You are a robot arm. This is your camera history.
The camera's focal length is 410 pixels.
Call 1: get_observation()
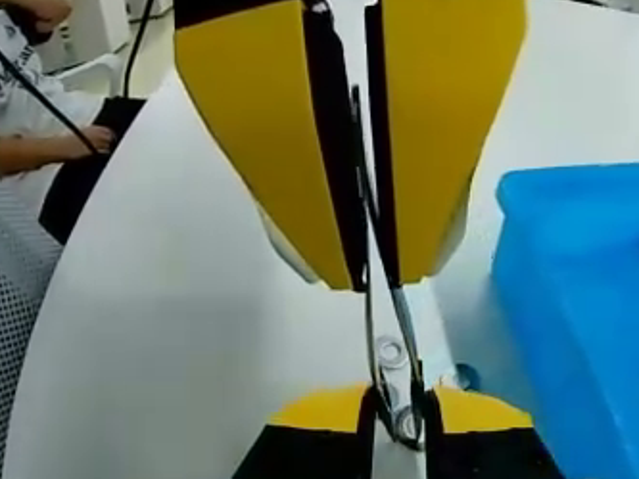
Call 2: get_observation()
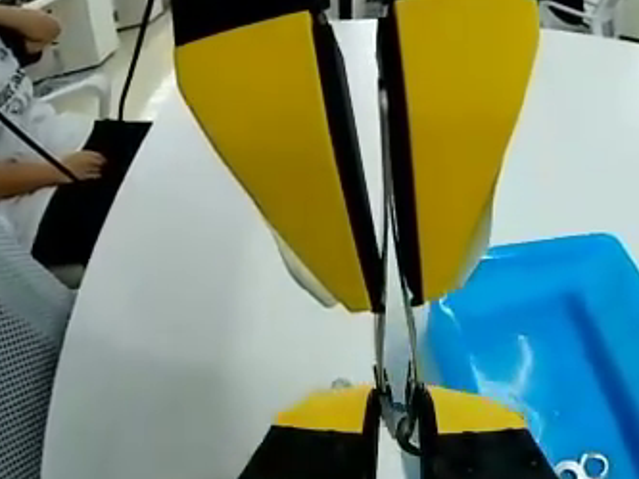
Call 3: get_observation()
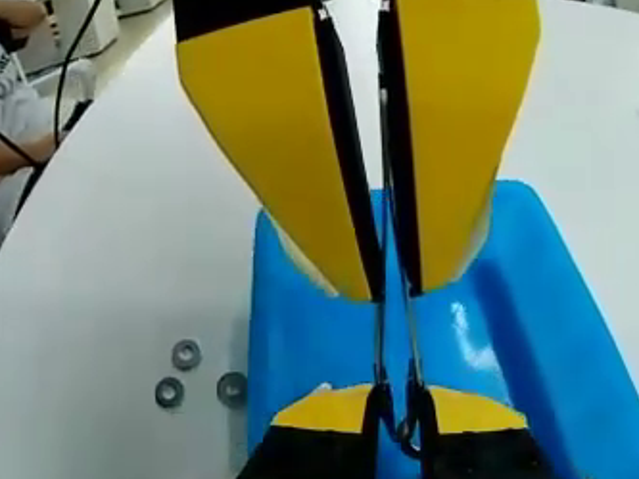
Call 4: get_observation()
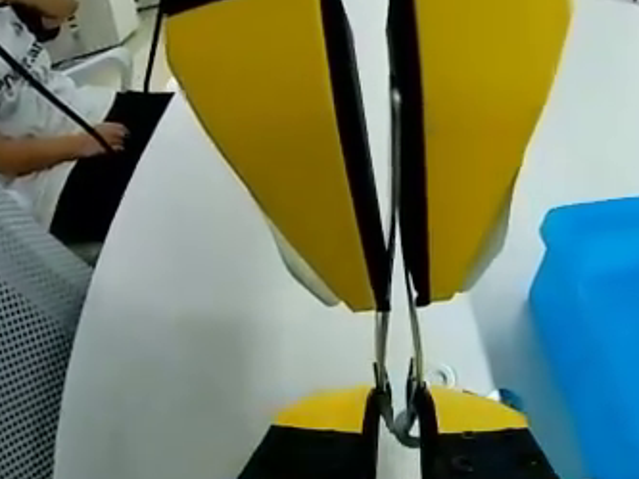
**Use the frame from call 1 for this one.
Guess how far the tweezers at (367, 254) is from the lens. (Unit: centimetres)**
7.2 centimetres

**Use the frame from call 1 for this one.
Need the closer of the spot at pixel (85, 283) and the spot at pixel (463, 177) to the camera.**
the spot at pixel (463, 177)

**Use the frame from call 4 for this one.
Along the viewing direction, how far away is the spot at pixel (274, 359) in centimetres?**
17.7 centimetres

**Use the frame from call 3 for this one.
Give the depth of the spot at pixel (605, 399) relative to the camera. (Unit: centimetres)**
10.5 centimetres

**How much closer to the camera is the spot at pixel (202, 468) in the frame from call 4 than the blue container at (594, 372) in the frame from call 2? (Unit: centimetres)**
4.0 centimetres

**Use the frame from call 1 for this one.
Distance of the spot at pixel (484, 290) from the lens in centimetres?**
17.3 centimetres

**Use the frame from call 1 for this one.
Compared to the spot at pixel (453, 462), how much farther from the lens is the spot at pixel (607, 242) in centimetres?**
10.2 centimetres

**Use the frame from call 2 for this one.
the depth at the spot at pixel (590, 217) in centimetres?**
27.6 centimetres

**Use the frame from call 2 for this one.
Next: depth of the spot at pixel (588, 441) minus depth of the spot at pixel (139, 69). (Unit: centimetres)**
-238.2 centimetres

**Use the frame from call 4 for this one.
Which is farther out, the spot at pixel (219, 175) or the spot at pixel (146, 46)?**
the spot at pixel (146, 46)

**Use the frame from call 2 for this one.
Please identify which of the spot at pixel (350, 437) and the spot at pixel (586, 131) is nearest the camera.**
the spot at pixel (350, 437)

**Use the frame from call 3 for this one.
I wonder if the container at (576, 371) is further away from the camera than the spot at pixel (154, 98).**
no

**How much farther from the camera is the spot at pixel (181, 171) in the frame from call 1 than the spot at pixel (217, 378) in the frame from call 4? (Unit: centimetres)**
8.4 centimetres

